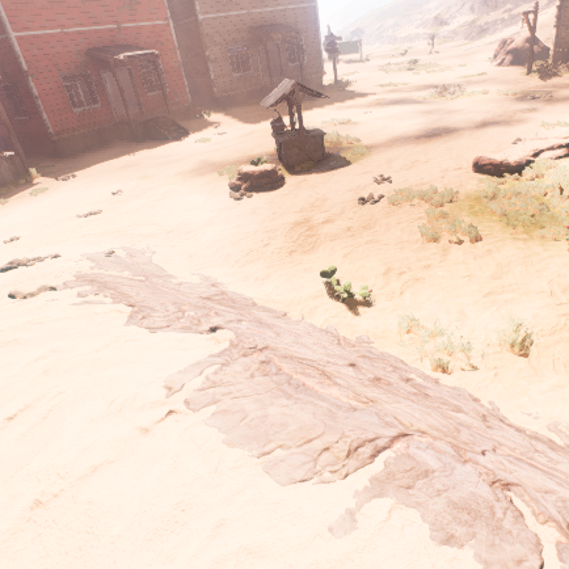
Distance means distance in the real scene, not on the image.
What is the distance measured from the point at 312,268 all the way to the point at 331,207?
2771mm

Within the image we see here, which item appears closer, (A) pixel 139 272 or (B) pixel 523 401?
(B) pixel 523 401

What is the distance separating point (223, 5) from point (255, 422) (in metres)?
27.2

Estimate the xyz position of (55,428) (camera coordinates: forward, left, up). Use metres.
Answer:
(1.56, 0.81, -0.51)

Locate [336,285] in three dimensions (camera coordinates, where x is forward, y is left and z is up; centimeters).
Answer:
(612, -78, 0)

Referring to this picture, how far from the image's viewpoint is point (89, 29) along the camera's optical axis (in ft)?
62.2

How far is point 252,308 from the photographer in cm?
549

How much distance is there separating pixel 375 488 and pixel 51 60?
22.2 meters

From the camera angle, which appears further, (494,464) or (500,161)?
(500,161)

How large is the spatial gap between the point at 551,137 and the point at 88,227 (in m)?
11.7

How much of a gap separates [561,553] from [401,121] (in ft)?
56.1

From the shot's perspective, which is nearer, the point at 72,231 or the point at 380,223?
the point at 380,223

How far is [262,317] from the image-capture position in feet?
16.4

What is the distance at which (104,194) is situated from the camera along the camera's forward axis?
13.4m

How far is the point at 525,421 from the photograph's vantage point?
3815 mm

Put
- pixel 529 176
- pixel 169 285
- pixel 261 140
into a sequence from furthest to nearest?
pixel 261 140
pixel 529 176
pixel 169 285

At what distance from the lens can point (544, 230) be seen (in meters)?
6.82

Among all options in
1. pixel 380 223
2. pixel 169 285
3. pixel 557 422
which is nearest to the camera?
pixel 557 422

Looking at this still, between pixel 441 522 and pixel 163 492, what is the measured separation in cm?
77

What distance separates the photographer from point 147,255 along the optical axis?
26.2 ft

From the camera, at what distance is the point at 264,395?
5.65 feet

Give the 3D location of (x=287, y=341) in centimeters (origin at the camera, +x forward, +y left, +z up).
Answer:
(308, -3, -41)

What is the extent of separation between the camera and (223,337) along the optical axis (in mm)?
2513
